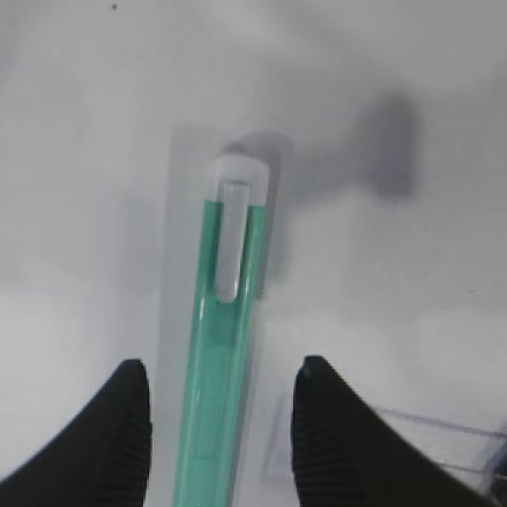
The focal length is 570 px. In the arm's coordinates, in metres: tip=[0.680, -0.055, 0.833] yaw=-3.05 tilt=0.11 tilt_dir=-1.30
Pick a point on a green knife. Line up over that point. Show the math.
Green knife: at (220, 382)
Where the gripper would land: (218, 321)
Error right in the picture ≈ 0.000 m
Error up in the picture ≈ -0.018 m
Picture right, in the arm's axes = (cos(yaw), sin(yaw)) = (cos(-3.05), sin(-3.05)) = (-0.996, -0.091)
Picture up, in the arm's axes = (-sin(yaw), cos(yaw)) = (0.091, -0.996)
Move = error right × picture right + error up × picture up = 0.000 × (-0.996, -0.091) + (-0.018) × (0.091, -0.996) = (-0.002, 0.018) m
Target = tip + move = (0.680, -0.055) + (-0.002, 0.018) = (0.678, -0.037) m
Distance to move = √((-0.002)² + 0.018²) = 0.018 m
Lined up before moving (within 0.02 m)? 0.018 < 0.02, so yes
